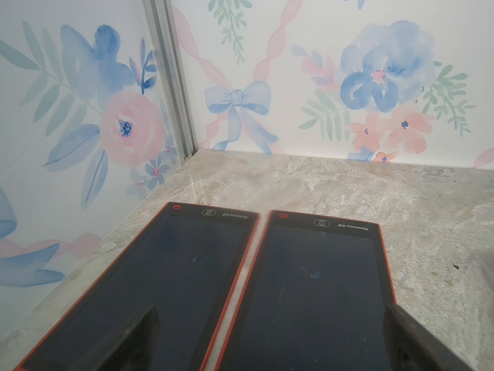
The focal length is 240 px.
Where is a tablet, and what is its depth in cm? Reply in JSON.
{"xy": [305, 337], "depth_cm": 19.5}
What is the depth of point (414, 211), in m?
0.326
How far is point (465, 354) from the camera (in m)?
0.184
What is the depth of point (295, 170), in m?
0.428
